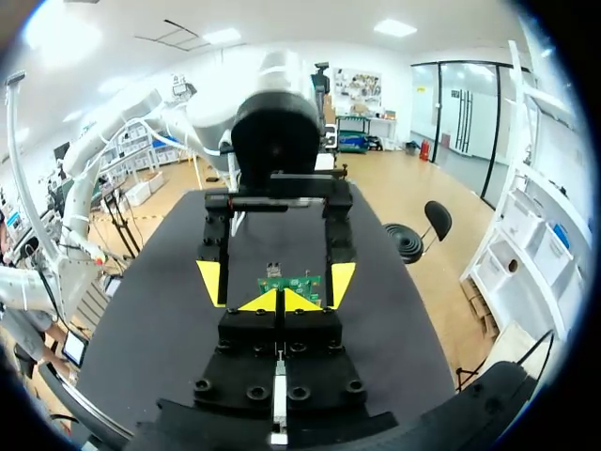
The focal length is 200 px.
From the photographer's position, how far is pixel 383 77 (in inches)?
127.40

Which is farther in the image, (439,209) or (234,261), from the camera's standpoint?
(439,209)

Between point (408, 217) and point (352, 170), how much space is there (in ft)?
4.393

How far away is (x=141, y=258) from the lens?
42.8cm

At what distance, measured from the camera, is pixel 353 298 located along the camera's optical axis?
32.4 centimetres

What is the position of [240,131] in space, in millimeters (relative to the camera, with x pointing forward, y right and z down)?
(132, -35, -65)

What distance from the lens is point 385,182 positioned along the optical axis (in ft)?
8.213

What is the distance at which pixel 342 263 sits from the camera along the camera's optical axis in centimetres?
14.7

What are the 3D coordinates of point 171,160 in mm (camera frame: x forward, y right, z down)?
(3916, -2746, -1396)

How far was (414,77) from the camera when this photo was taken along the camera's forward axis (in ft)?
10.134

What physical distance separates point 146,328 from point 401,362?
0.448m

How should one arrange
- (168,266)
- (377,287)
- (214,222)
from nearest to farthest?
(214,222) → (377,287) → (168,266)

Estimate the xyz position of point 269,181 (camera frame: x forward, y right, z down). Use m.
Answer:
(0.170, -0.016, -0.033)

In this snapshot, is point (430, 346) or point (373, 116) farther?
point (373, 116)

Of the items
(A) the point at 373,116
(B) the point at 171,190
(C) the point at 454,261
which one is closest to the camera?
(C) the point at 454,261

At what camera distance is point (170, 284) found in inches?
14.31

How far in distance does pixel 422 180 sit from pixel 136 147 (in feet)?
20.123

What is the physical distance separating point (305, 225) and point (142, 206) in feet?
9.624

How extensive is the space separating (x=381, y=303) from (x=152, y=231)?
2.269 meters

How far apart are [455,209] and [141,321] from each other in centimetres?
291.6

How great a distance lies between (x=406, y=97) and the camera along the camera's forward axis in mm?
3419

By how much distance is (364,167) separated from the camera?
2991 millimetres

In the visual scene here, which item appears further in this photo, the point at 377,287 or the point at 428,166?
the point at 428,166
